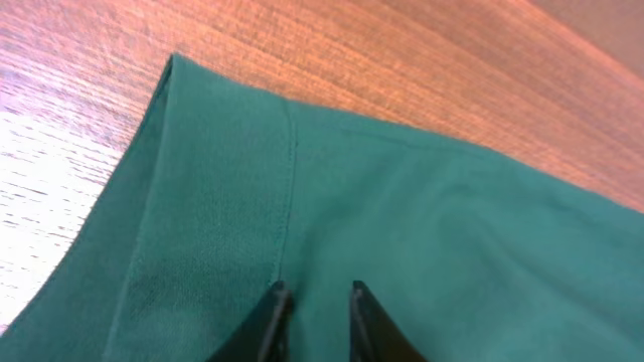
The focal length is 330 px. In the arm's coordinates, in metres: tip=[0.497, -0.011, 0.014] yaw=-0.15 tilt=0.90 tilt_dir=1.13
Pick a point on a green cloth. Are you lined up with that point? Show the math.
Green cloth: at (269, 189)
Where the gripper would land if lowered straight down: (295, 300)
Error right in the image ≈ -0.012 m
Error up in the image ≈ 0.041 m
Image right, in the arm's axes = (cos(yaw), sin(yaw)) = (cos(-0.15), sin(-0.15)) = (0.989, -0.149)
Image up, in the arm's axes = (-sin(yaw), cos(yaw)) = (0.149, 0.989)
Move = error right × image right + error up × image up = -0.012 × (0.989, -0.149) + 0.041 × (0.149, 0.989) = (-0.006, 0.042) m
New position = tip + move = (0.497, -0.011) + (-0.006, 0.042) = (0.491, 0.031) m
Distance to move = √((-0.006)² + 0.042²) = 0.042 m
Lined up (within 0.02 m)? 0.042 ≥ 0.02, so no
